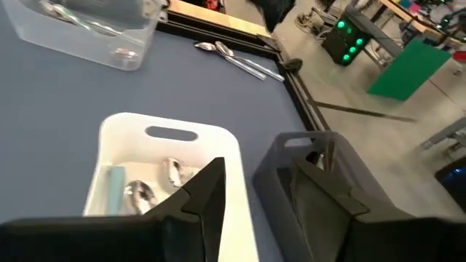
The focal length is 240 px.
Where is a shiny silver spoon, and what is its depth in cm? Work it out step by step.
Pixel: (140, 200)
Opposite edges: (125, 205), (150, 189)
Span in pixels = √((150 − 125)² + (205 − 189)²) = 30 px
True span ≈ 2.9 cm
Distance = focal length × true span / span in pixels = 240 × 2.9 / 30 = 23.2 cm
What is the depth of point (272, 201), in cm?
29.7
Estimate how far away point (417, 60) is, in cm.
264.5
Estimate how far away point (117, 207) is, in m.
0.241
